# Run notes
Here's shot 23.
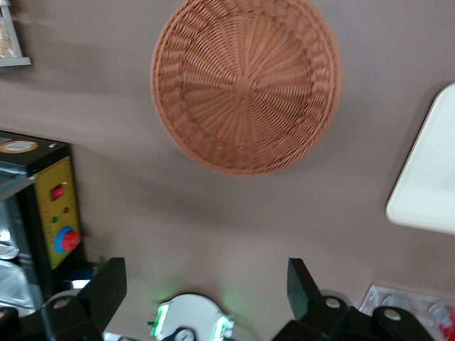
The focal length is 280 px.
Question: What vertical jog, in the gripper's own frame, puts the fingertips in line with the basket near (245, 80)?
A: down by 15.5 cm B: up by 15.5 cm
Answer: B

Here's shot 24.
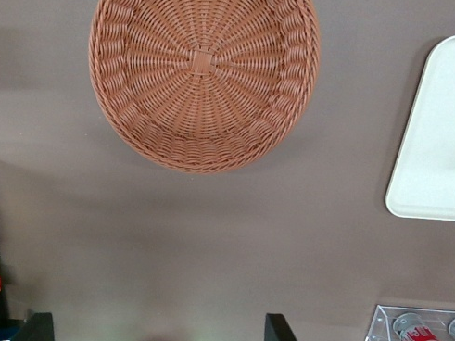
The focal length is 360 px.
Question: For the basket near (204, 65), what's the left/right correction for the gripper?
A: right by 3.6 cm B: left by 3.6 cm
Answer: A

